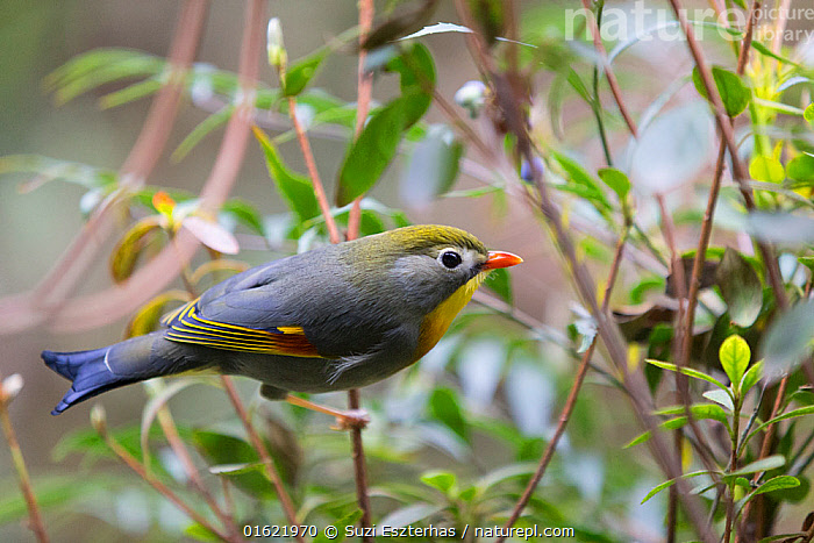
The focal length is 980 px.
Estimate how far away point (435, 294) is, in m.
0.326
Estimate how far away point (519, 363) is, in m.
0.403
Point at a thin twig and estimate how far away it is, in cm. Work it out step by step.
Position in the image: (313, 172)
Edge pixels: (288, 98), (336, 242)
Span in pixels = √((336 − 288)² + (242 − 98)²) = 152 px
Physical span ≈ 4.9 cm
Depth = focal length × physical span ÷ span in pixels = 980 × 4.9 ÷ 152 = 31.6 cm
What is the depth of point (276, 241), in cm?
35.9
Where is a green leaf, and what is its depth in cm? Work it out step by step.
Position in the image: (388, 124)
Edge pixels: (342, 205), (428, 50)
Span in pixels = √((428 − 342)² + (205 − 50)²) = 177 px
Physical span ≈ 4.8 cm
Depth = focal length × physical span ÷ span in pixels = 980 × 4.8 ÷ 177 = 26.6 cm
